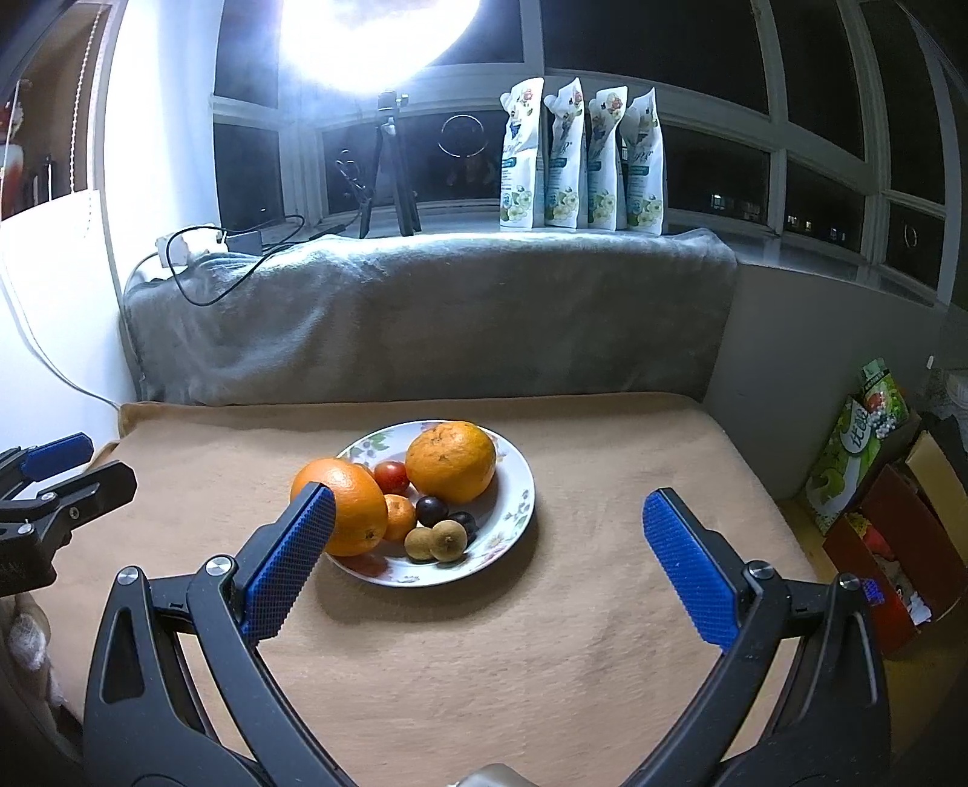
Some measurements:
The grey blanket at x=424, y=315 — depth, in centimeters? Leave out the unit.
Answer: 37
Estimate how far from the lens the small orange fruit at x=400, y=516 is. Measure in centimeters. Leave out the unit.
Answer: 26
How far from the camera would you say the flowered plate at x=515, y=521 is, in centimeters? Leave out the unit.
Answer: 26
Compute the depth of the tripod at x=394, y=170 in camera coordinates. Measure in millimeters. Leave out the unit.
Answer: 405
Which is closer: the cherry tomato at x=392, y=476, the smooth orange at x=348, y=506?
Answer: smooth orange
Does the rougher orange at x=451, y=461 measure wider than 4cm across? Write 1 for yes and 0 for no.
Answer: 1
